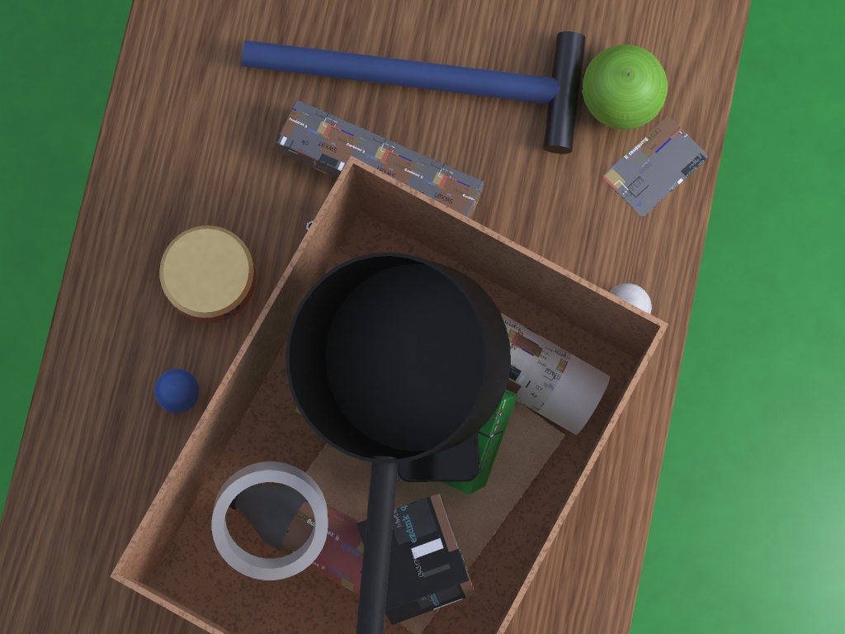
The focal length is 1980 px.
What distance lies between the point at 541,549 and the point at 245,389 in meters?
0.31

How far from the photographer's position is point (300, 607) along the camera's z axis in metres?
1.76

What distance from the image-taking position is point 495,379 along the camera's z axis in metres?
1.61

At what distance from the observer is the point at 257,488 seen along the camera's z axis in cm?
170.8

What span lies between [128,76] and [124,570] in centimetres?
49.4

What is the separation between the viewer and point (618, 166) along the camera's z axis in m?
1.83

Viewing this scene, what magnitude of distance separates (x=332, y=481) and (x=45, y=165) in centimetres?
113.9

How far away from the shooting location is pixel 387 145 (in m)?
1.80

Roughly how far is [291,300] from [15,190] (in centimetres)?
111.6

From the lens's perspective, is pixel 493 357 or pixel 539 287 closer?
pixel 493 357

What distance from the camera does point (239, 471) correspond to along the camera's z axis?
1.66 meters

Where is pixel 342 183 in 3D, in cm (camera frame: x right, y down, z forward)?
(-6.7, -11.2, 165.9)

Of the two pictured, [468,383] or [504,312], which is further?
[504,312]

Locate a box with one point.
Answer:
(423, 561)

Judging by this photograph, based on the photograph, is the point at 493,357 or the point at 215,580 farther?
the point at 215,580

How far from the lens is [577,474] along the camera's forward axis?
177.8cm

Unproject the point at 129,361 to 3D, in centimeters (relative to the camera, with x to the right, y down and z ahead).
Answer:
(-26.6, 4.1, 180.1)

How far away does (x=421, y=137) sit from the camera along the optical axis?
184.0 centimetres
